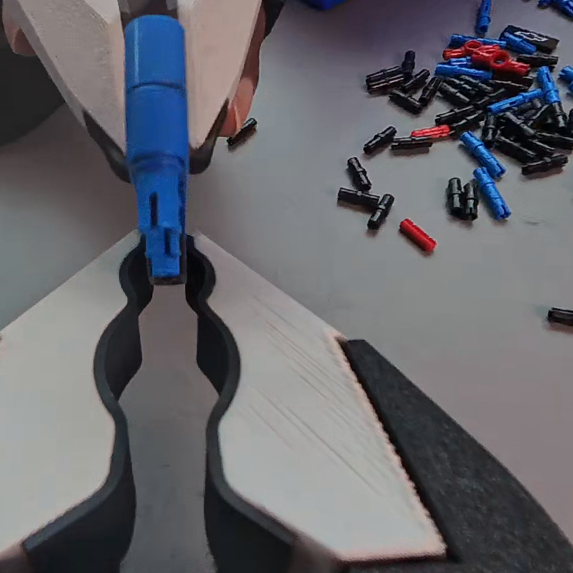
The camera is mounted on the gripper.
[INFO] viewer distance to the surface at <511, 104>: 10.5 in.
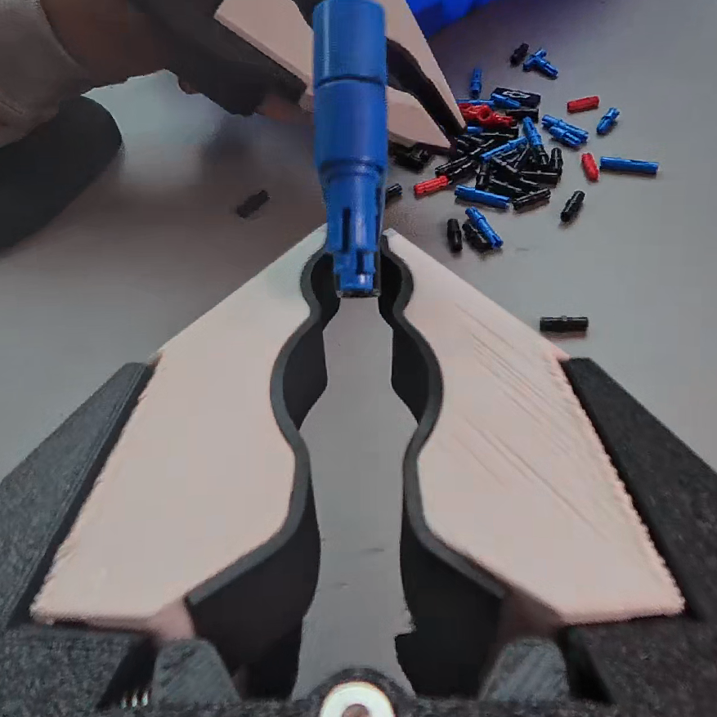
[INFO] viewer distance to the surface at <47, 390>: 9.6 in.
